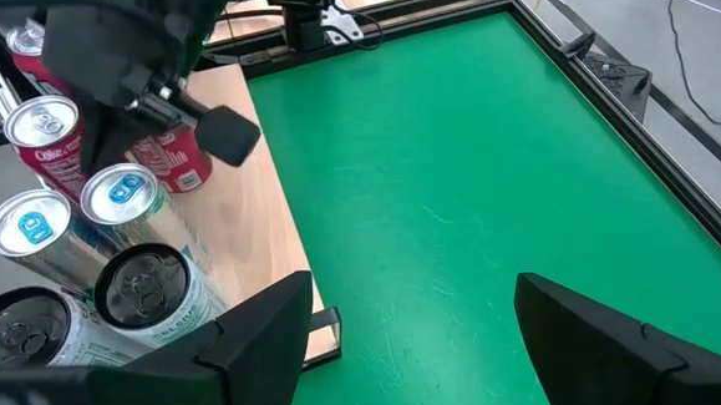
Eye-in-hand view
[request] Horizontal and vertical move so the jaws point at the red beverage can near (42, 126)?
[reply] 0.285 m to the left and 0.013 m up.
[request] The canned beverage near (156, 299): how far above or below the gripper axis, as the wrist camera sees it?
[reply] 0.072 m down.
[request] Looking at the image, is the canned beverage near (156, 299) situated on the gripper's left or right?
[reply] Left.
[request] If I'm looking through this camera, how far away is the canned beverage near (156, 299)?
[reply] Around 0.238 m.
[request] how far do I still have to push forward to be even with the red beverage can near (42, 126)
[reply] Around 0.236 m.
